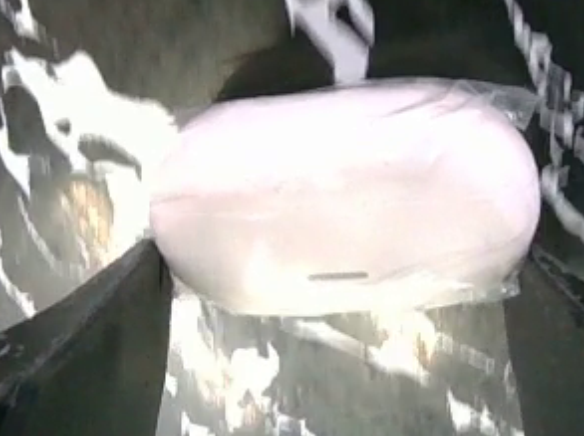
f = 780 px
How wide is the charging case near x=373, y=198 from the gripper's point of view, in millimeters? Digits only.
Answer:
37
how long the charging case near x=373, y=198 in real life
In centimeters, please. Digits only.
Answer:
6.2
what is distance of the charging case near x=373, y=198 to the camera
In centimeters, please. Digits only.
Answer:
12.0
